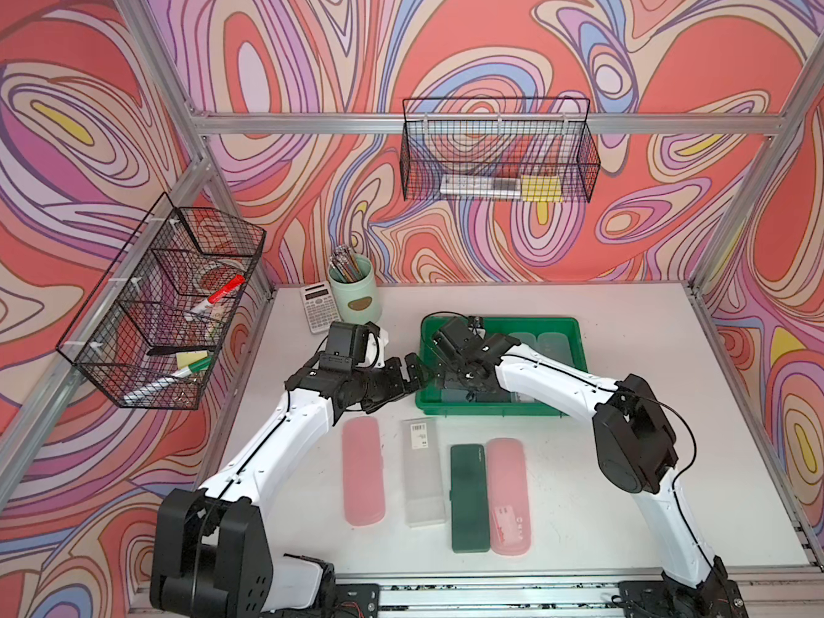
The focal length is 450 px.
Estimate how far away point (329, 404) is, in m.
0.58
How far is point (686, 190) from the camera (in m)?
1.06
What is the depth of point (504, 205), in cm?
109.2
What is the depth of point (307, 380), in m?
0.61
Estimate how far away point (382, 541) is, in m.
0.84
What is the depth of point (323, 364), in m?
0.67
